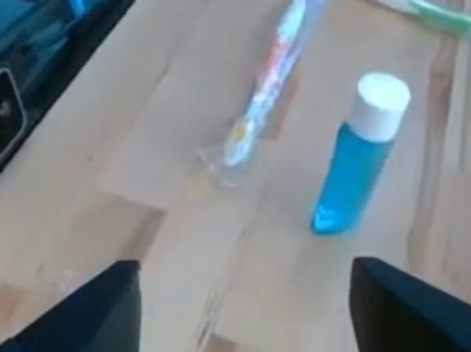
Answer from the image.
> Is the measured width of the small blue bottle below 0.01 meters? Format: JSON
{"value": false}
> From the small blue bottle at (365, 136) to the white cap at (382, 92): what is the 3D move in camera-relative left/right, up/down and forward/back? Answer in metres. Use signs: + is right and down and forward. Format: JSON
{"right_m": 0.005, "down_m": -0.018, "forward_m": -0.008}
> Robot gripper fingers open to 0.01 meters: is the white cap at (382, 92) too wide to fit between them? Format: JSON
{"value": true}
